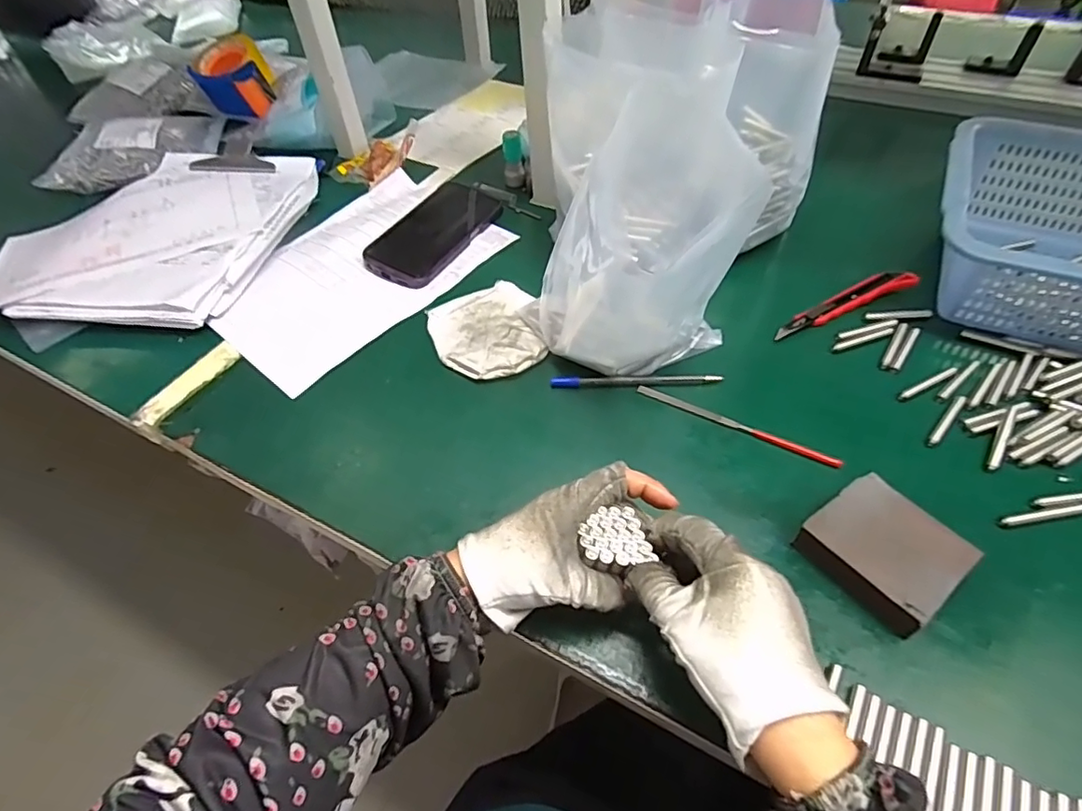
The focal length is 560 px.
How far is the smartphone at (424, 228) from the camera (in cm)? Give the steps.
Opposite edges: (382, 278), (486, 193)
True span parallel to the image plane ≈ 14.7 cm
Span in the image = sqrt((486 - 382)^2 + (278 - 193)^2) = 134 px
Depth = focal length * true span / span in the image = 560 * 14.7 / 134 = 61.4 cm
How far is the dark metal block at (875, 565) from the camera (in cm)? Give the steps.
Opposite edges: (827, 501), (947, 600)
True span parallel to the image plane ≈ 9.9 cm
Span in the image = sqrt((947 - 827)^2 + (600 - 501)^2) = 156 px
Depth = focal length * true span / span in the image = 560 * 9.9 / 156 = 35.5 cm
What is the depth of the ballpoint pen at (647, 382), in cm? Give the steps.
Opposite edges: (550, 383), (723, 379)
True span parallel to the image plane ≈ 14.5 cm
Span in the image = sqrt((723 - 550)^2 + (383 - 379)^2) = 173 px
Depth = focal length * true span / span in the image = 560 * 14.5 / 173 = 46.9 cm
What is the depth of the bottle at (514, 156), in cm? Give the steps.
Opposite edges: (512, 130), (517, 189)
True span parallel to the image plane ≈ 7.1 cm
Span in the image = sqrt((517 - 512)^2 + (189 - 130)^2) = 59 px
Depth = focal length * true span / span in the image = 560 * 7.1 / 59 = 67.4 cm
